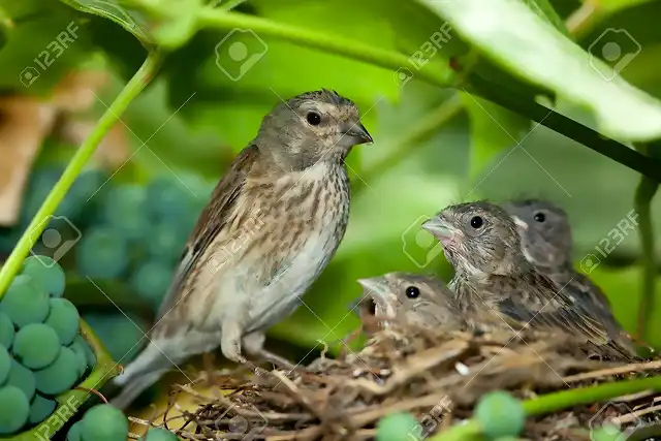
For this image, determine the depth of the grape cluster near 140,235. A rough figure will do.
=> 53 centimeters
Guess how far the vine stem near 321,43 is from the lens. A rough figure will do.
=> 46 centimeters
The brown streaked bird near 258,241 — depth? A rough figure will do.
=> 50 centimeters
Say the depth of the baby bird near 509,280. A rough figure will do.
=> 49 centimeters
Depth estimate for pixel 313,148, please. A rough figure will do.
=> 49 centimeters
